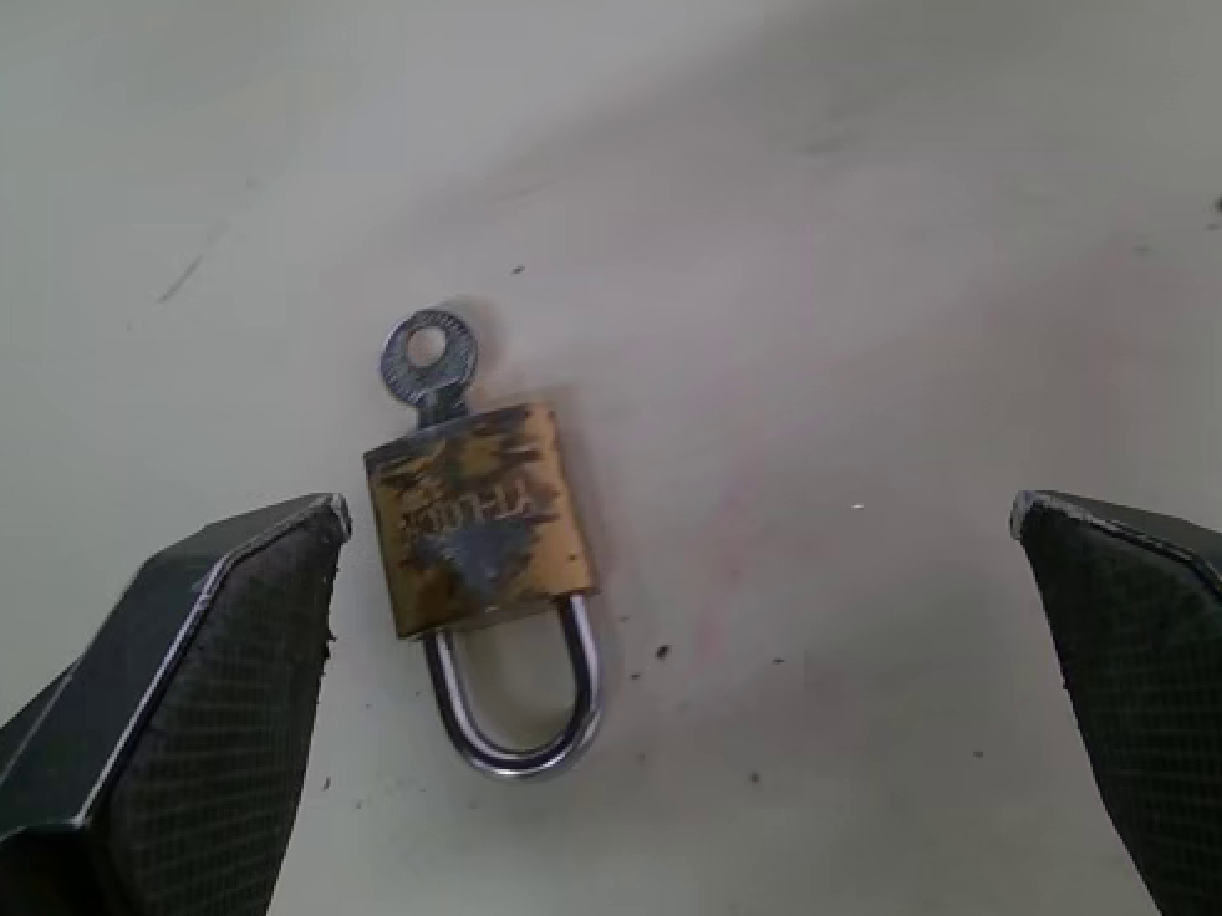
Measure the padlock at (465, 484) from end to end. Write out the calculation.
True span ≈ 5.9 cm
Opposite edges: (422, 311), (538, 775)
Apparent span = √((538 - 422)² + (775 - 311)²) = 478 px
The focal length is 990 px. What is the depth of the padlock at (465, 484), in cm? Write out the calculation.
Distance = focal length × true span / apparent span = 990 × 5.9 / 478 = 12.2 cm
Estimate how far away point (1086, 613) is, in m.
0.09
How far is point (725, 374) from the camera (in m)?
0.12
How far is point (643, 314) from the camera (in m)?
0.13
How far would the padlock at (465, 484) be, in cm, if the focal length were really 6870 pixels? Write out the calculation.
Distance = focal length × true span / apparent span = 6870 × 5.9 / 478 = 84.8 cm
